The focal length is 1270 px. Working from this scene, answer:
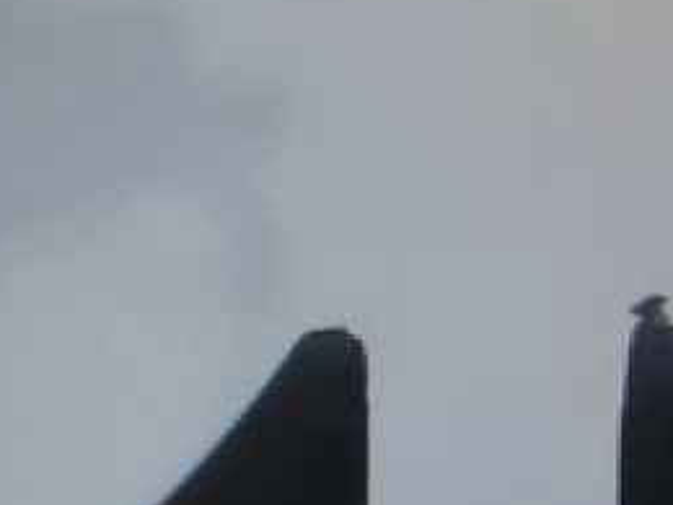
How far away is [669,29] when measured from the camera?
17.24 inches

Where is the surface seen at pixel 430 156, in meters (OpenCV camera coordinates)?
(0.033, -0.033, 0.443)

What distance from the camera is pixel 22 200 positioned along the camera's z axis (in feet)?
1.502

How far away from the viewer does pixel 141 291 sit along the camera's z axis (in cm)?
45.0

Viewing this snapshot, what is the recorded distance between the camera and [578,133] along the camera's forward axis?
0.438 metres

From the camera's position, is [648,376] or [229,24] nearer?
[648,376]

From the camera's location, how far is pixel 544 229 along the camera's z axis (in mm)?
436

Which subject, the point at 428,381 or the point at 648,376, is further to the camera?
the point at 428,381

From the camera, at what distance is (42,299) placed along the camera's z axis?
0.453 metres

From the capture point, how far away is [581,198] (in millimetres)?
436

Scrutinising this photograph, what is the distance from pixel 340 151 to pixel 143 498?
131 millimetres

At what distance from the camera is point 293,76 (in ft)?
1.483

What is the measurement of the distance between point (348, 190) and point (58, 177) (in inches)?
3.98

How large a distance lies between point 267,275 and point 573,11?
0.466ft

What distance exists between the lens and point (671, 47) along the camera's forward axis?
0.437 m

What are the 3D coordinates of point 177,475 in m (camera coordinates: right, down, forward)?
(-0.051, 0.072, 0.442)

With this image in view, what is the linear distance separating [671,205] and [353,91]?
0.118 m

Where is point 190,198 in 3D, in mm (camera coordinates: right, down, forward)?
(-51, -19, 451)

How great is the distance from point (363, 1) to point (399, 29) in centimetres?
1.7

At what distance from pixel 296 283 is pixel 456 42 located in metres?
0.101

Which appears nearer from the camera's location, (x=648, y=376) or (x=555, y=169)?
(x=648, y=376)
